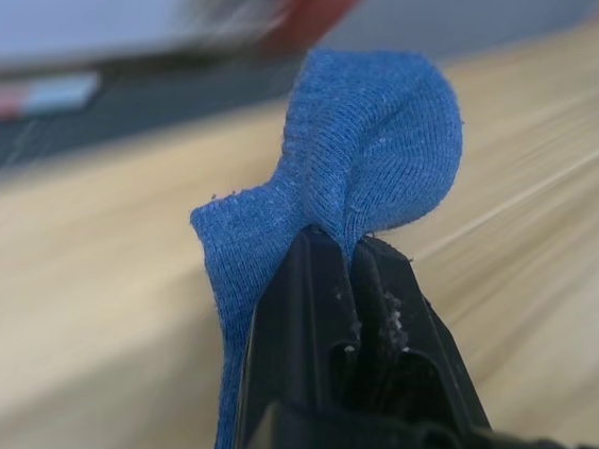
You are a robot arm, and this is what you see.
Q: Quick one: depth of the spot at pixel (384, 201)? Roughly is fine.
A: 97 millimetres
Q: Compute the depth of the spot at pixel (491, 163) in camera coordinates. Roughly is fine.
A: 228 millimetres
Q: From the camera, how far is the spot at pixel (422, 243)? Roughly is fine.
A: 193 millimetres
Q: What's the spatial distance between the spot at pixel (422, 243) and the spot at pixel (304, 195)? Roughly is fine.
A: 111 millimetres
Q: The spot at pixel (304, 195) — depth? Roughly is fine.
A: 98 millimetres
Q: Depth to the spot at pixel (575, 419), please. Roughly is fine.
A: 152 millimetres
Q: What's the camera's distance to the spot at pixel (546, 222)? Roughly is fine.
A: 206 millimetres
